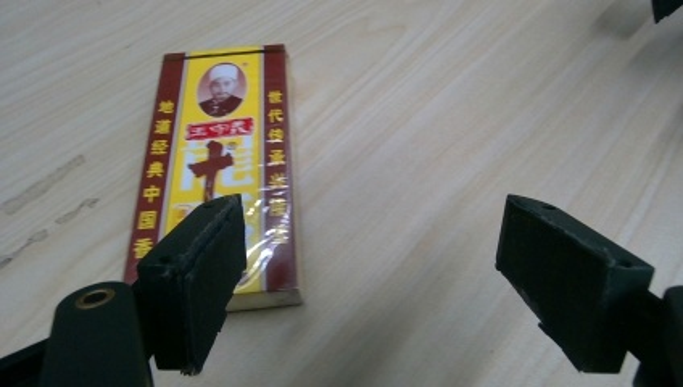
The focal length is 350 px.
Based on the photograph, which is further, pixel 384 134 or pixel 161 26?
pixel 161 26

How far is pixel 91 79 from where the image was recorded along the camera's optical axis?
0.643 ft

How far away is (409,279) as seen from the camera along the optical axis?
0.465ft

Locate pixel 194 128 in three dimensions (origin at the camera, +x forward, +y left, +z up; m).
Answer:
(0.143, 0.061, 0.027)

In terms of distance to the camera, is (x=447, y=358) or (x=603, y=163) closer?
(x=447, y=358)

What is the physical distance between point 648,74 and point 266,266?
227 millimetres

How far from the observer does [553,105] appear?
183 millimetres

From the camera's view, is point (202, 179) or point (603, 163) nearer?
point (202, 179)

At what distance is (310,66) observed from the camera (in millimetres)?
198

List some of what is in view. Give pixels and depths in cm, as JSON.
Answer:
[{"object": "box", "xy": [218, 170], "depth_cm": 13.3}]

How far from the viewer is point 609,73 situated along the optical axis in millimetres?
193

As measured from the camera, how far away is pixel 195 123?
0.144m

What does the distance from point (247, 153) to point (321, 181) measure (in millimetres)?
40

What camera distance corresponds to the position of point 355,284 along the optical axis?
0.142 m

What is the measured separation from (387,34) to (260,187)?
0.446ft

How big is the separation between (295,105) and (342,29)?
6.5 cm

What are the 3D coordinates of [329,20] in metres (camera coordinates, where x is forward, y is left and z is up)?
(0.217, 0.008, 0.108)

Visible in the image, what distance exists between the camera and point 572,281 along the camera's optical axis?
2.76 inches
